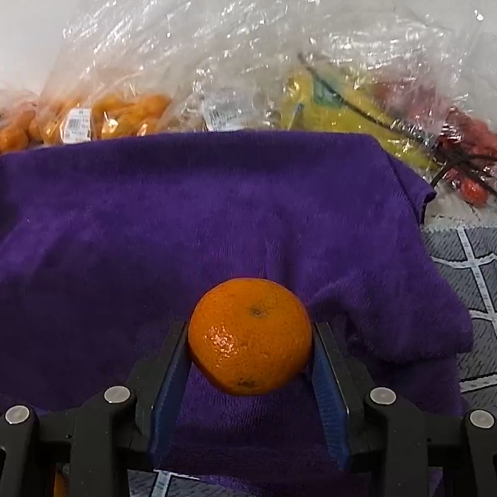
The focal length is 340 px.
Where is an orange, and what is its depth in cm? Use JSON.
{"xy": [247, 328], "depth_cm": 10.1}
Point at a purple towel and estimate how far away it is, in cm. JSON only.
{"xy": [81, 248], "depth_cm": 20.8}
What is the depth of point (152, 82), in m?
0.294
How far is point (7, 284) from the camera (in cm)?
18.8
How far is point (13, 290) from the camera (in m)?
0.184
